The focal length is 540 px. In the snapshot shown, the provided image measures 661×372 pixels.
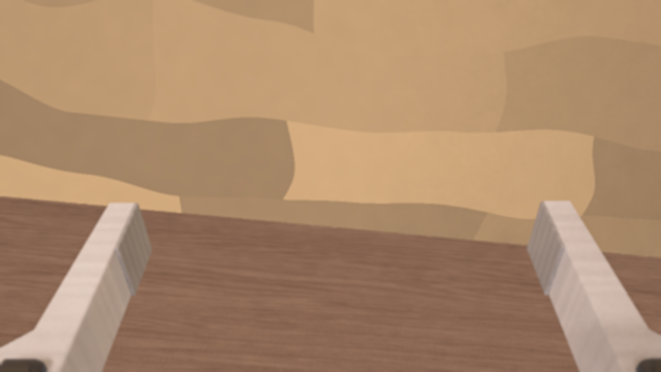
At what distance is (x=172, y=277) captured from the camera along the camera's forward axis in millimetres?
1621

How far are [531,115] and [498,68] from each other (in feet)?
0.065

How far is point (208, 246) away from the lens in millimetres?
1536

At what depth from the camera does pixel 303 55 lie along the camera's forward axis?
6.13 inches

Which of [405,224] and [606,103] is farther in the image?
[405,224]

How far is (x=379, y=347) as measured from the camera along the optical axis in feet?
5.908

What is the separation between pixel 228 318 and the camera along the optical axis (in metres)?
1.732

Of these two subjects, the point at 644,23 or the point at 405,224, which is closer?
the point at 644,23

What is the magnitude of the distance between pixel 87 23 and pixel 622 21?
0.147 metres

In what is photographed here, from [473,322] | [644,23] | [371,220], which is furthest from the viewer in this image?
[473,322]

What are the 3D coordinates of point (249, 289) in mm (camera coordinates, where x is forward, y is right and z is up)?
(1644, -245, -314)

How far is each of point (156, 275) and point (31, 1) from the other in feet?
5.132

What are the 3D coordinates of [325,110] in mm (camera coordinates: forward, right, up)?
(166, -1, 23)

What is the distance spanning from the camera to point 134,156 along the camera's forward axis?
7.07 inches

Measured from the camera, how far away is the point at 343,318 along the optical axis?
1714 mm

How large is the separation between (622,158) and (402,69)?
0.078 m

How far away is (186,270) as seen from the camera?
5.247 ft

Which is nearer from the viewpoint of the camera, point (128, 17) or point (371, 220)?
point (128, 17)

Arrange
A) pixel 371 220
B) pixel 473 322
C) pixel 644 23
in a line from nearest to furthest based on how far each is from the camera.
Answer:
pixel 644 23 < pixel 371 220 < pixel 473 322

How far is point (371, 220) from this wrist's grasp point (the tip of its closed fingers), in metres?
0.067

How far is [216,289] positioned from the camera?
164.9 cm

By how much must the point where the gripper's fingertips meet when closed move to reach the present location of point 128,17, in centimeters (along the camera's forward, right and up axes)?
(2.2, -5.8, 5.6)

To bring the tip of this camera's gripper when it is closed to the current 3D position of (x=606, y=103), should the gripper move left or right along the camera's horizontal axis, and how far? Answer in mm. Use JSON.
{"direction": "right", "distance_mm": 80}

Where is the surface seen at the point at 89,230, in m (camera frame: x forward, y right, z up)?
(1.513, -0.671, -0.125)

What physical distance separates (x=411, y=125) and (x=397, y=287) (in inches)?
58.82

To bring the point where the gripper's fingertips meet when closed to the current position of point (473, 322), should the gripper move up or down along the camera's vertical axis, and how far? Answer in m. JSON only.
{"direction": "down", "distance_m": 0.420}

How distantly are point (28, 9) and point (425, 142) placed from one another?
121 millimetres
